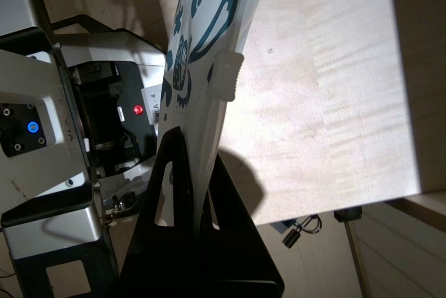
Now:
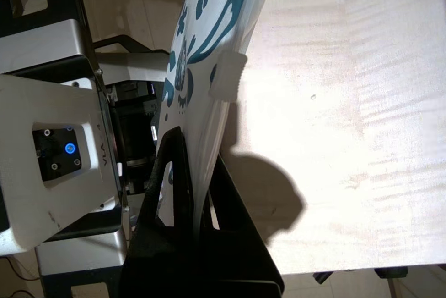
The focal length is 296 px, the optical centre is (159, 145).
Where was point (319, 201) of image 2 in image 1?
[281, 152]
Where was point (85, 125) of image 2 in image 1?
[46, 99]
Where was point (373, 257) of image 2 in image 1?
[332, 200]
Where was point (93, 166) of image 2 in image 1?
[58, 141]
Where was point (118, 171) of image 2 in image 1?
[85, 146]
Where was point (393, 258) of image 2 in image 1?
[348, 199]
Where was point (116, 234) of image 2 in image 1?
[88, 209]
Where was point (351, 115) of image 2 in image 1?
[305, 66]
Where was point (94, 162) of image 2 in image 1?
[59, 137]
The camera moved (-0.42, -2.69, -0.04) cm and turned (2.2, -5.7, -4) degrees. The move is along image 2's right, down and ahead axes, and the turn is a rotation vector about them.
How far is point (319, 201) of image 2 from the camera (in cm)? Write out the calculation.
Match in image 1: (281, 152)
Lens distortion: small
With the camera's turn undone = (281, 152) rotated by (-2.2, 5.7, 4) degrees = (316, 174)
Parallax in y = 174 - 201 = -27 px
Pixels from centre = 174 - 145 = 29 px
Depth = (focal length * move down - pixels from centre * move ahead) / parallax = (296 * (-2.69) - 29 * (-0.04)) / (-27) = (-796.24 - (-1.16)) / (-27) = -795.08 / (-27) = 29.4 cm
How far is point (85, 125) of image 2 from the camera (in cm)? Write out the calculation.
Match in image 1: (46, 99)
Lens distortion: small
With the camera's turn undone = (46, 99) rotated by (-2.2, 5.7, 4) degrees = (82, 105)
Parallax in y = 105 - 125 = -20 px
Pixels from centre = 105 - 145 = -40 px
Depth = (focal length * move down - pixels from centre * move ahead) / parallax = (296 * (-2.69) - (-40) * (-0.04)) / (-20) = (-796.24 - 1.6) / (-20) = -797.84 / (-20) = 39.9 cm
